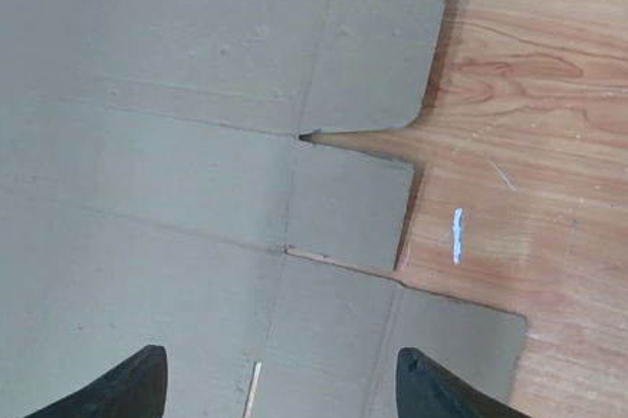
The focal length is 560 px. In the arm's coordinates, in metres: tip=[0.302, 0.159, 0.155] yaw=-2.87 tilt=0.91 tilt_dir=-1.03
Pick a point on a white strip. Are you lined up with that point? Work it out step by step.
White strip: at (255, 375)
Going straight down, the gripper lands at: (365, 323)
Error right in the picture ≈ -0.061 m
Error up in the picture ≈ -0.030 m
Picture right, in the arm's axes = (cos(yaw), sin(yaw)) = (cos(-2.87), sin(-2.87)) = (-0.963, -0.268)
Picture up, in the arm's axes = (-sin(yaw), cos(yaw)) = (0.268, -0.963)
Move = error right × picture right + error up × picture up = -0.061 × (-0.963, -0.268) + (-0.030) × (0.268, -0.963) = (0.051, 0.045) m
Goal = tip + move = (0.302, 0.159) + (0.051, 0.045) = (0.353, 0.204) m
Distance to move = √(0.051² + 0.045²) = 0.068 m
Lined up (within 0.02 m)? 0.068 ≥ 0.02, so no
